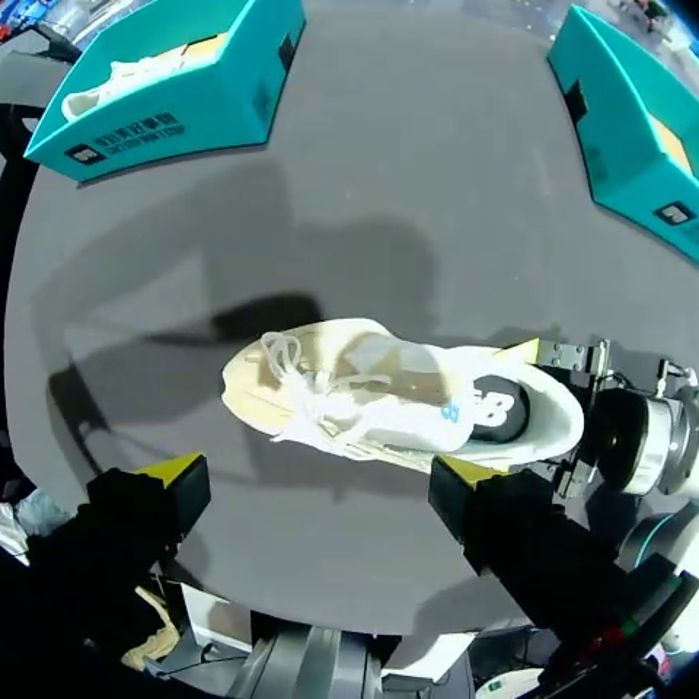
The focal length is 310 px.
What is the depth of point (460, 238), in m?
0.269
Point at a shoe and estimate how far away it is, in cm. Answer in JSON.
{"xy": [354, 392], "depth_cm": 19.9}
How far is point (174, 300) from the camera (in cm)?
31.2
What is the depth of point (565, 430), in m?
0.161
